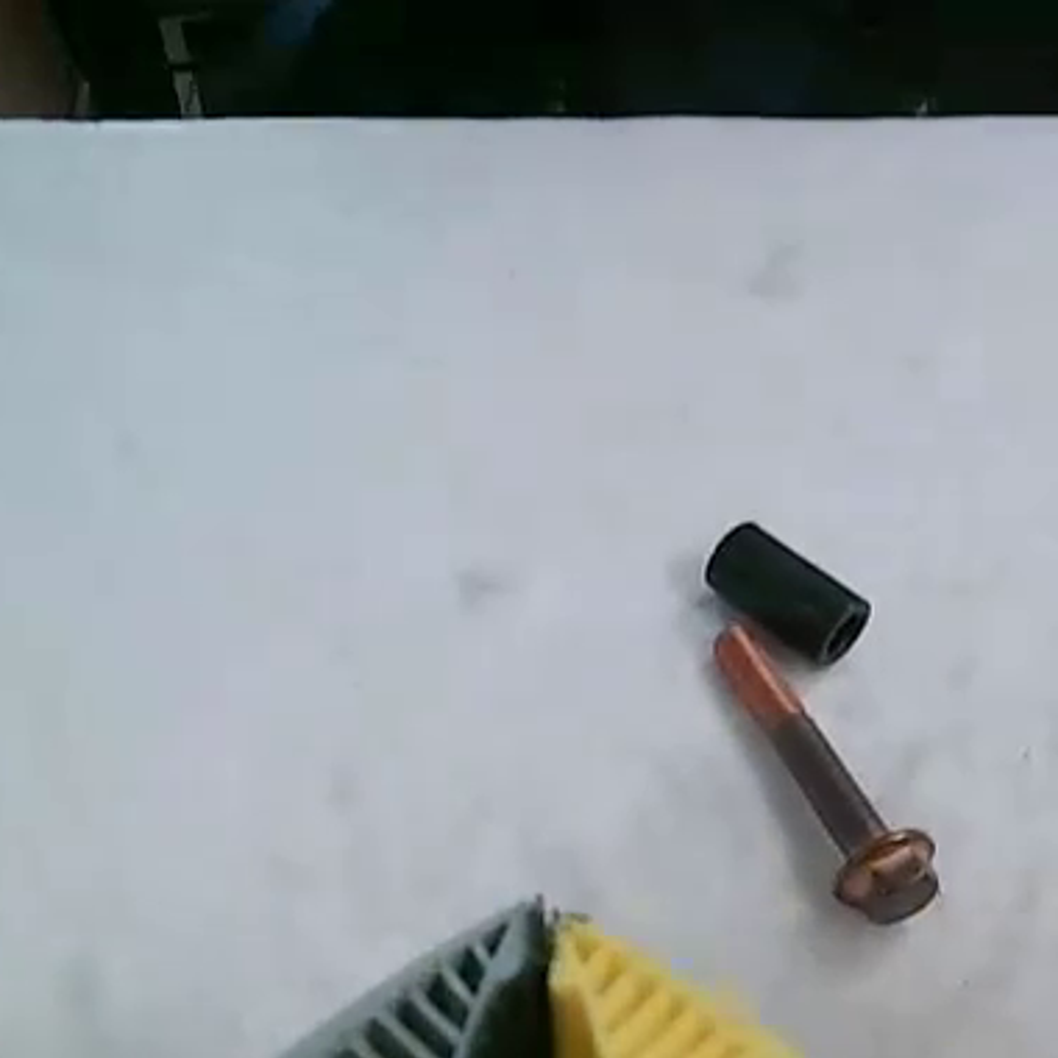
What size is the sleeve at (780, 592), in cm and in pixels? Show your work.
Real size ≈ 3.9 cm
Opposite edges: (717, 548), (854, 643)
Size in the image = √((854 − 717)² + (643 − 548)²) = 167 px
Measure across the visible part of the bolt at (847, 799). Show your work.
Real size ≈ 6.0 cm
Opposite edges: (782, 677), (909, 916)
Size in the image = √((909 − 782)² + (916 − 677)²) = 271 px
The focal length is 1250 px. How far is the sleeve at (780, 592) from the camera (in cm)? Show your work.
Depth = focal length × real size ÷ size in the image = 1250 × 3.9 ÷ 167 = 29.2 cm
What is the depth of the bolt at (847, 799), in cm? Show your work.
Depth = focal length × real size ÷ size in the image = 1250 × 6.0 ÷ 271 = 27.7 cm
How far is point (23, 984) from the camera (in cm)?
24.4
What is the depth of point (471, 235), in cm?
40.0
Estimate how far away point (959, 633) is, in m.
0.299
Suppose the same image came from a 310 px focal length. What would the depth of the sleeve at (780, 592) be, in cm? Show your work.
Depth = focal length × real size ÷ size in the image = 310 × 3.9 ÷ 167 = 7.2 cm
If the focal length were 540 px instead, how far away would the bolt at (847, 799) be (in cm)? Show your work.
Depth = focal length × real size ÷ size in the image = 540 × 6.0 ÷ 271 = 12.0 cm
